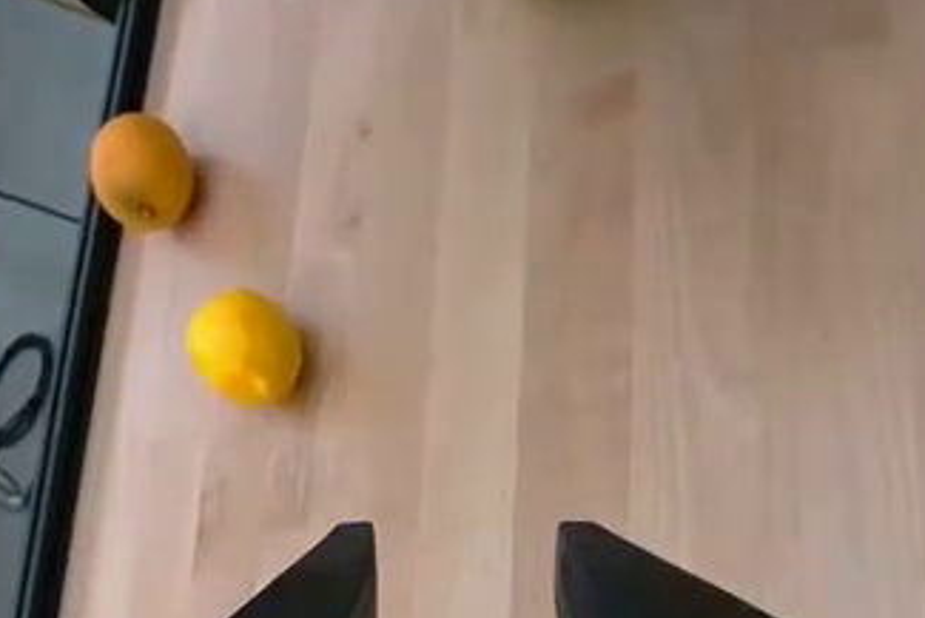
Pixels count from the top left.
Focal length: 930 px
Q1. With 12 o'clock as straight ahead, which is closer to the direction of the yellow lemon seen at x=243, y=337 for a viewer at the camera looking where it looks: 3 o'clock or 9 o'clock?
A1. 9 o'clock

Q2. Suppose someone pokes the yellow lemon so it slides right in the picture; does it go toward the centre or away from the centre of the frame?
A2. toward the centre

